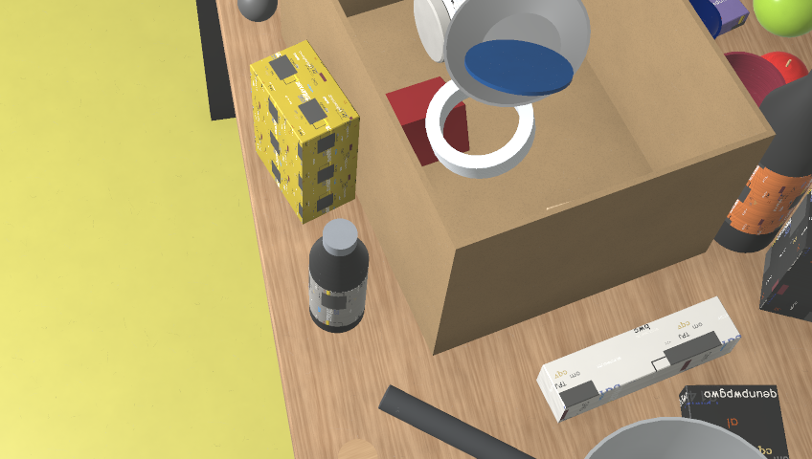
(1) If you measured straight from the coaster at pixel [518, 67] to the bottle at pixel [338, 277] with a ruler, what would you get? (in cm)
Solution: 25.1
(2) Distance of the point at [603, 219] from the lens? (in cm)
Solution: 109.2
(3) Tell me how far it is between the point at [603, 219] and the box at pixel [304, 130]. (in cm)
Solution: 27.4
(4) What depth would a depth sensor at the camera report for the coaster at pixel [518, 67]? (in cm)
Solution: 115.8
